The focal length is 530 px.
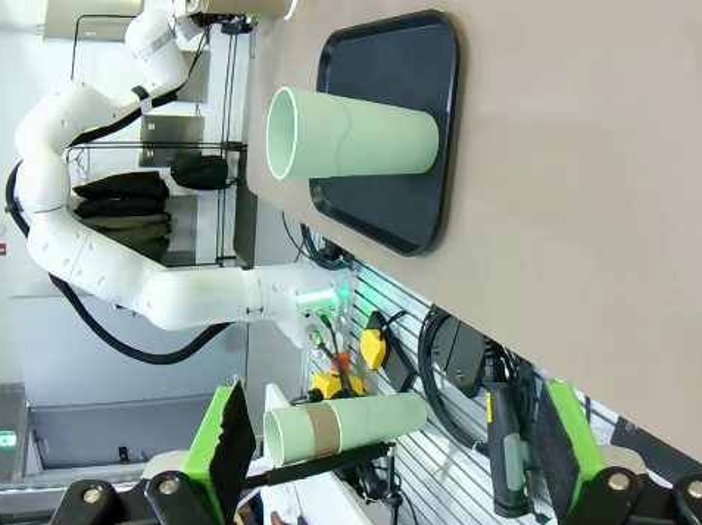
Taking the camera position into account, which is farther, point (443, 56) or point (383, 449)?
point (383, 449)

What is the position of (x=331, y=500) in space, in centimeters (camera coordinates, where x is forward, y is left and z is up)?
(107.2, 4.6, -51.5)

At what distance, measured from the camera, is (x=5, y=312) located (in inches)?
155.71

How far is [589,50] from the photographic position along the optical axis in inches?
13.78

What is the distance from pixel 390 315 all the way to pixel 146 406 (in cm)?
446.8

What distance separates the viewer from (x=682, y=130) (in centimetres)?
28.9

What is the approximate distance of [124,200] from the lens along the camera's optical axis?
3.886m

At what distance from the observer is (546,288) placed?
1.345 ft

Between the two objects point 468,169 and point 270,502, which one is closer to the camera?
point 468,169

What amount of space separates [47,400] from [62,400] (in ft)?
0.488

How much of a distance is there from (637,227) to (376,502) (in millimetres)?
830

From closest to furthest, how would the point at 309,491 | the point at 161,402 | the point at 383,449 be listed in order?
the point at 383,449 < the point at 309,491 < the point at 161,402

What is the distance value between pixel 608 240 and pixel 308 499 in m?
1.058

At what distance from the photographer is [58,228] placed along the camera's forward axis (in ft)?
3.092

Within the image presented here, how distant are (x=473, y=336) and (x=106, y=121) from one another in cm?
86.2

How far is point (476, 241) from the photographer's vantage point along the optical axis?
0.487 meters

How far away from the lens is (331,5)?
75.0cm

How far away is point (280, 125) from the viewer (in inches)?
20.43

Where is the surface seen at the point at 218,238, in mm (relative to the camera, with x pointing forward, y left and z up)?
(4747, 1209, 211)

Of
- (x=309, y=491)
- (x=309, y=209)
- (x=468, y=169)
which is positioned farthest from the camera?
(x=309, y=491)

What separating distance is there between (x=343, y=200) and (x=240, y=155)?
390.5cm

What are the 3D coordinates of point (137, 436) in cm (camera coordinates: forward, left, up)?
(473.3, 209.6, -169.3)

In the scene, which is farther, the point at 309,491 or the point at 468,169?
the point at 309,491
